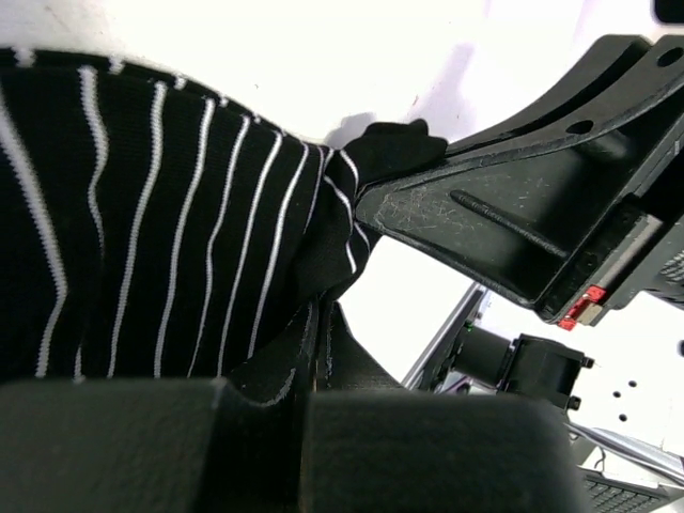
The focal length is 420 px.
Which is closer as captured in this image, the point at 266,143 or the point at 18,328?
the point at 18,328

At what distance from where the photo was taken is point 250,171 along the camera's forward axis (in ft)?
0.363

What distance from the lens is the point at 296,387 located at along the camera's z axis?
0.242ft

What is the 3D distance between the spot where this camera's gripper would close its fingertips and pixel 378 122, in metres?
0.073

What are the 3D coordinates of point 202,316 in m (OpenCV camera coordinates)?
(-0.038, 0.016, 0.114)

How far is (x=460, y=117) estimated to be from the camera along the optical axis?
0.842ft

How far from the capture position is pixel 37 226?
2.75 inches

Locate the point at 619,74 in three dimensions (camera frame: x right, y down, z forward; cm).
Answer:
(10.1, -6.7, 14.9)

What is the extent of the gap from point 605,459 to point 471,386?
0.352 m

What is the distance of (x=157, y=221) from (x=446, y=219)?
99 mm

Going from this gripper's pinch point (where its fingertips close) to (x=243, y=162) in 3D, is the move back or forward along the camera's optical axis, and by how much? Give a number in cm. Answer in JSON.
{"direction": "back", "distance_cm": 4.2}

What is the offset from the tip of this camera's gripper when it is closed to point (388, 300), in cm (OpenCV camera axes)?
(3.6, 0.8, 11.4)

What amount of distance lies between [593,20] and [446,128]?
498 millimetres

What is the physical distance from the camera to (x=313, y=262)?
136mm

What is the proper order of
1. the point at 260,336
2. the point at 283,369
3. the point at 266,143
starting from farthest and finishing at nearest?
1. the point at 260,336
2. the point at 266,143
3. the point at 283,369

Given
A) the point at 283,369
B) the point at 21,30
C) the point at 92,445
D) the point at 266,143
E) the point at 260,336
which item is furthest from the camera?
the point at 260,336

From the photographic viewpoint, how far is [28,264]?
71 millimetres

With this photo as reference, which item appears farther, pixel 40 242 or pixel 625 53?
pixel 625 53

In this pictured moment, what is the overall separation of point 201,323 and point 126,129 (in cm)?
5.6

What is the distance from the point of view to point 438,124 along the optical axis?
0.230m

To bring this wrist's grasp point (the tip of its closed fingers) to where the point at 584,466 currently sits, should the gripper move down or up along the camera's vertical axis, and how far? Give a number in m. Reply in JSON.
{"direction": "down", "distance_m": 0.328}

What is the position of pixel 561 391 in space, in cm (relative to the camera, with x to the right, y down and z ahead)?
(23.1, 13.8, 43.3)

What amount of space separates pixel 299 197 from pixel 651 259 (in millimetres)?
121

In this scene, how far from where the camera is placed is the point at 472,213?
151 mm

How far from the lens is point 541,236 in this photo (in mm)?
153

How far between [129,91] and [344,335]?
0.231ft
